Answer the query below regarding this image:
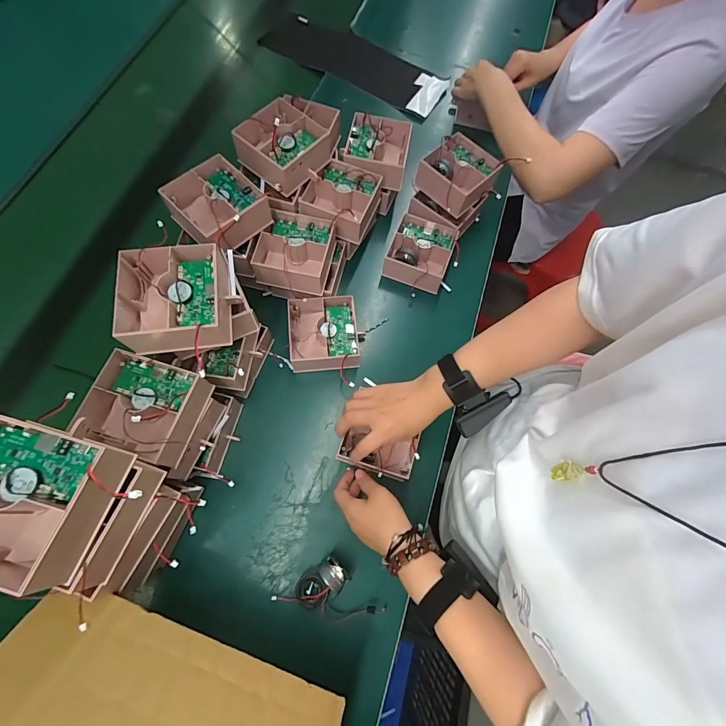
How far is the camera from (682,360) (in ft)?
0.693

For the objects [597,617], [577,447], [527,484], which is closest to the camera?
[597,617]

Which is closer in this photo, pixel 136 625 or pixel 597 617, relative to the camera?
pixel 597 617

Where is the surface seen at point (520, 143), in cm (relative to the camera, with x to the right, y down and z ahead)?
(24.3, -33.8, 55.5)

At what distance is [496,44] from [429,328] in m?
0.816

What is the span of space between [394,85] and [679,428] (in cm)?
95.2

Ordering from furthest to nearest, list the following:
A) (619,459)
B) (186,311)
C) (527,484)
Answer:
1. (186,311)
2. (527,484)
3. (619,459)

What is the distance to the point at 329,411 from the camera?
0.538m

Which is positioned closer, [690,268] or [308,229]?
[690,268]

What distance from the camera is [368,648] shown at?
42.9cm

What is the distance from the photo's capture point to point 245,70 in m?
0.807

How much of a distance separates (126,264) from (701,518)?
1.619 feet

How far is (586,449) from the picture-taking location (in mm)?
260

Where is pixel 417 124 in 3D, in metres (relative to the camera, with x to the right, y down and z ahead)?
(0.110, -0.482, 0.726)

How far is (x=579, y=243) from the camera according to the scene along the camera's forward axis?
2.946ft

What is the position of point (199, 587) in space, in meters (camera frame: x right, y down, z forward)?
(-0.195, 0.268, 0.429)

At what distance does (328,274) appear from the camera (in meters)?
0.595

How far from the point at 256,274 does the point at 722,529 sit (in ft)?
1.709

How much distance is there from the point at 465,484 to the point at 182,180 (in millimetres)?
528

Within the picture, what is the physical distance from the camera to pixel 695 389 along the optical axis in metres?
0.196

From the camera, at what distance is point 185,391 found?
1.296 feet

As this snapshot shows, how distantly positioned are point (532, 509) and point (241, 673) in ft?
0.988

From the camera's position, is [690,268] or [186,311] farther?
[186,311]
